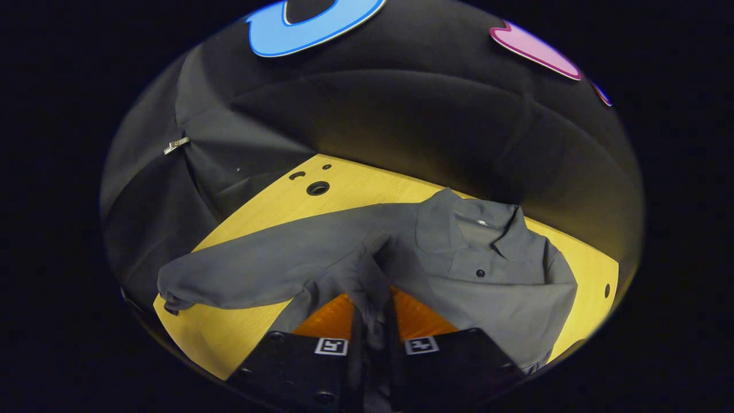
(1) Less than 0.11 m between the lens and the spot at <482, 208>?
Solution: no
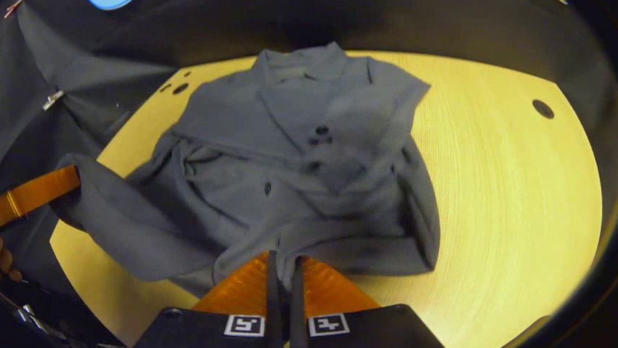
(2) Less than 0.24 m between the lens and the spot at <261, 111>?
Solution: no
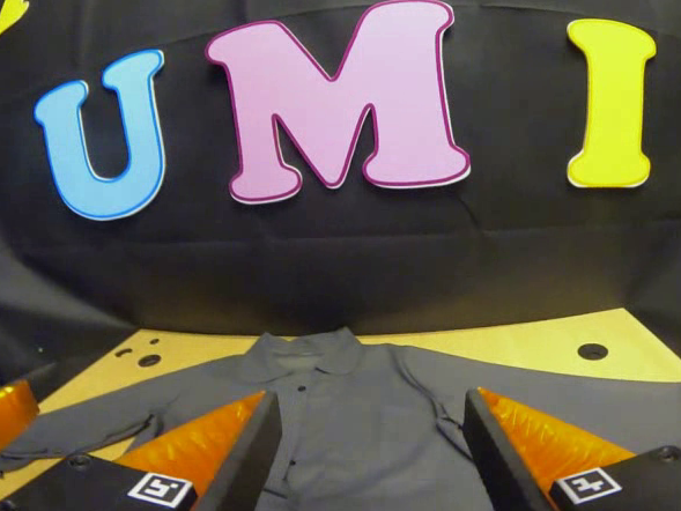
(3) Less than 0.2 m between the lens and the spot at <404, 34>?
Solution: no
